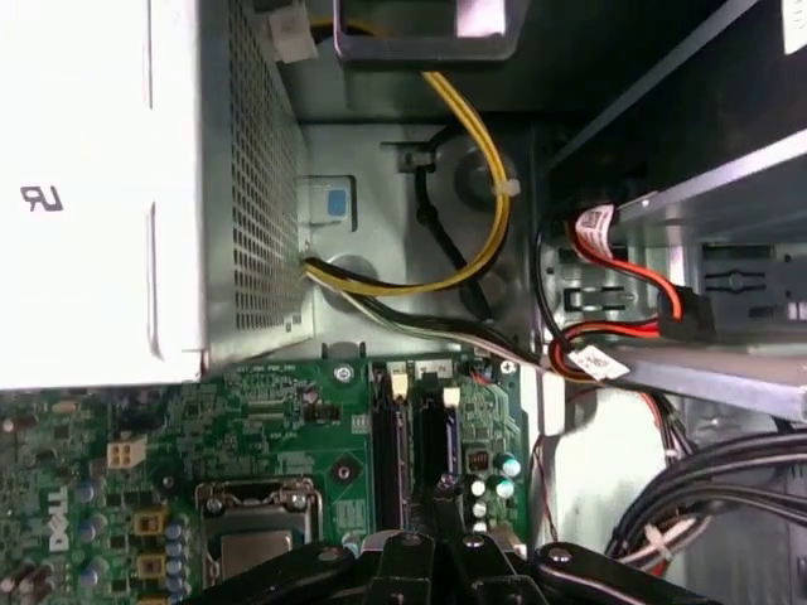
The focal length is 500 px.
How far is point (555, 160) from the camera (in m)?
0.221
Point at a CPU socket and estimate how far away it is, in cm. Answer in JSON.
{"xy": [254, 519], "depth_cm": 21.1}
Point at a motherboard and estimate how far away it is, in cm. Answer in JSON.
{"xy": [144, 497], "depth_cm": 21.2}
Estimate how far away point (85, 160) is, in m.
0.076
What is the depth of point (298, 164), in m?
0.197
